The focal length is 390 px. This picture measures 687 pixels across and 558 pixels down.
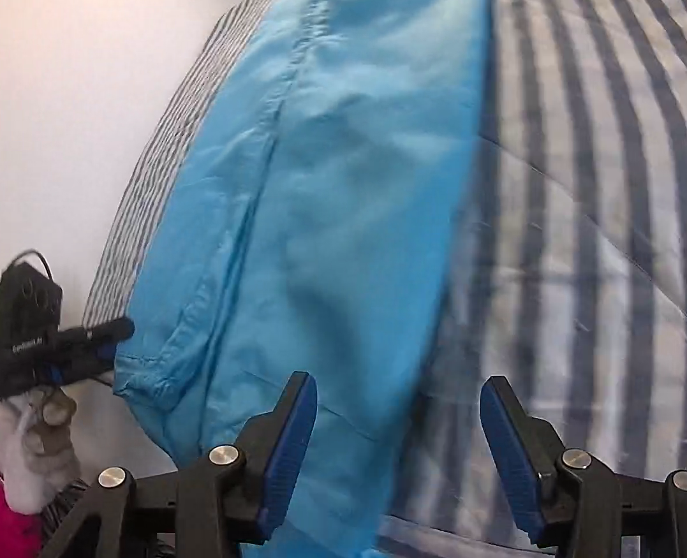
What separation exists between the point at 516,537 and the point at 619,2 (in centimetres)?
31.2

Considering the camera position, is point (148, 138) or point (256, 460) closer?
point (256, 460)

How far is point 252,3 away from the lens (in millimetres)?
653

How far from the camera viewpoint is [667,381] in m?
0.108

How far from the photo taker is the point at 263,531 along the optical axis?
65mm

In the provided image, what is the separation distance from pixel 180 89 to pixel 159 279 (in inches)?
19.74

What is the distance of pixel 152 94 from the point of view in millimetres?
613

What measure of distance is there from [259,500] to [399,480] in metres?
0.124

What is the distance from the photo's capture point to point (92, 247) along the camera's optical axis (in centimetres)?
56.0

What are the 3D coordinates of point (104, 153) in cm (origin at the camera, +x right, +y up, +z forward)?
(-42.1, 21.1, 56.2)

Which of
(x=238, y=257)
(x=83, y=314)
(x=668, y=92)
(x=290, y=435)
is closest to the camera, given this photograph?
(x=290, y=435)

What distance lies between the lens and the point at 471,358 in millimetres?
168

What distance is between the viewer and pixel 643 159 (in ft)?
0.452

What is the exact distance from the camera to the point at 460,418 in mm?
163

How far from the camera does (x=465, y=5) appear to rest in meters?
0.229

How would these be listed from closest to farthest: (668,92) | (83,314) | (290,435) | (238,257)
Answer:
1. (290,435)
2. (668,92)
3. (238,257)
4. (83,314)

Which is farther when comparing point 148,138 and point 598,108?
point 148,138

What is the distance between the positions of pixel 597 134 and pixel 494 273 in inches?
3.62

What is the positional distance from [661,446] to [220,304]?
0.272 meters

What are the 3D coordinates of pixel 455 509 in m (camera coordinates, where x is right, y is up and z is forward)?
(0.047, -0.105, 0.150)

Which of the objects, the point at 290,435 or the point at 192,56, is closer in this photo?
the point at 290,435

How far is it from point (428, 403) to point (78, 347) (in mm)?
319

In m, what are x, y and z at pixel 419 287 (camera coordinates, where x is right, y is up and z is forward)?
(0.034, -0.004, 0.173)
